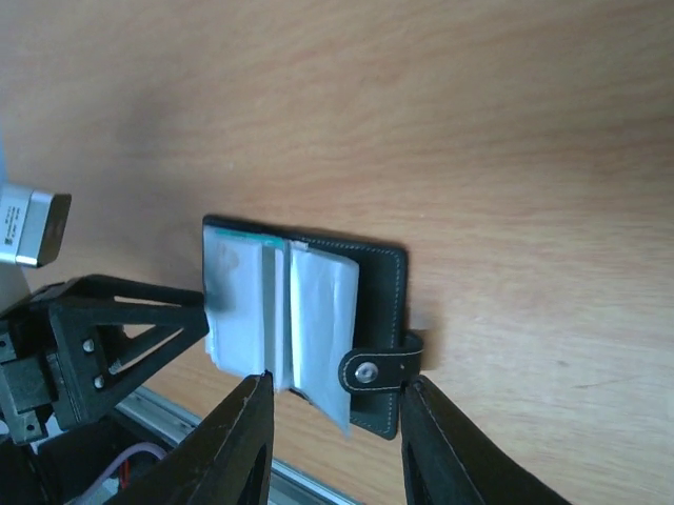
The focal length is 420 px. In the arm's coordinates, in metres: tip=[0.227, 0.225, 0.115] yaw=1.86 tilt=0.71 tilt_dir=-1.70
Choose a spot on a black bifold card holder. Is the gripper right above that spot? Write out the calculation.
Black bifold card holder: pixel (384, 357)
Spot straight below the gripper: (489, 293)
Gap right in the picture ~ -0.032 m
Gap up in the picture ~ -0.028 m
Picture right, in the arm's axes = (cos(yaw), sin(yaw)) = (cos(1.86), sin(1.86)) = (-0.285, 0.958)
Picture up, in the arm's axes = (-sin(yaw), cos(yaw)) = (-0.958, -0.285)
Move = gap right * picture right + gap up * picture up = -0.032 * (-0.285, 0.958) + (-0.028) * (-0.958, -0.285) = (0.036, -0.023) m
Target = tip + move = (0.227, 0.225) + (0.036, -0.023) = (0.263, 0.202) m
Distance to move = sqrt(0.036**2 + (-0.023)**2) = 0.043 m
Lined up (within 0.02 m)? 0.043 >= 0.02, so no
